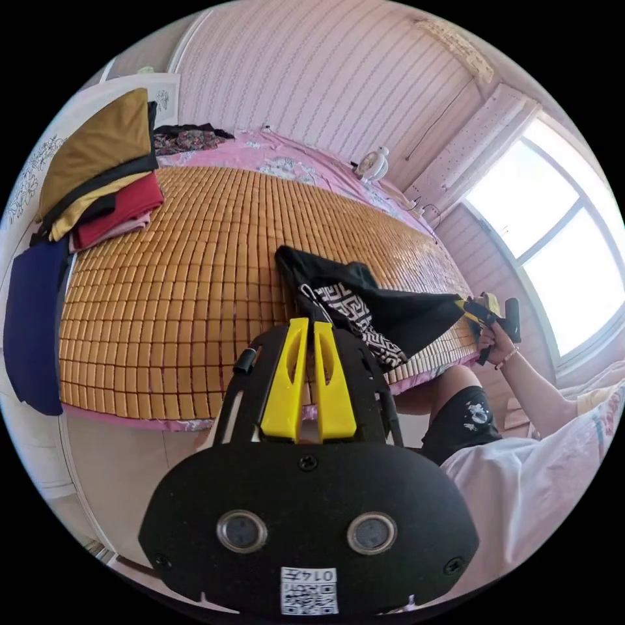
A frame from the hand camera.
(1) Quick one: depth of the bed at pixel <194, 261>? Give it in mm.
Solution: 374 mm.
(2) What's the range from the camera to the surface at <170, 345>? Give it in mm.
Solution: 286 mm.
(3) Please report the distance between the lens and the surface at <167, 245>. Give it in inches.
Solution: 14.4 in.
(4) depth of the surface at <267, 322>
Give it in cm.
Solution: 39.1 cm.
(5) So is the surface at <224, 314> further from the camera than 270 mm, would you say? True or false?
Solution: True.
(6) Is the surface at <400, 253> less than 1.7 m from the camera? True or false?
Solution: True.
